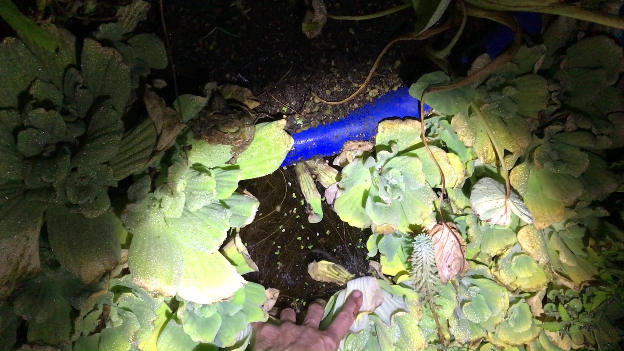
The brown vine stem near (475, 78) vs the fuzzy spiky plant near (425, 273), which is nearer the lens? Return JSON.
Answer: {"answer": "brown vine stem"}
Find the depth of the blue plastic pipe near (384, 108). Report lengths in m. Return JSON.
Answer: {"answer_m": 0.637}
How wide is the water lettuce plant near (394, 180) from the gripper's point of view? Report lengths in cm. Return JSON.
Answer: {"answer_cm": 17.5}
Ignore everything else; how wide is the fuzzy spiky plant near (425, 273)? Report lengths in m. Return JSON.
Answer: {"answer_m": 0.040}
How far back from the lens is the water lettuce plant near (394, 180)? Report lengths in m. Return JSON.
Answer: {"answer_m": 0.627}
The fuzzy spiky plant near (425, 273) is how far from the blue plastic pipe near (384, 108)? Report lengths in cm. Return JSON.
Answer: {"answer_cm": 25.5}
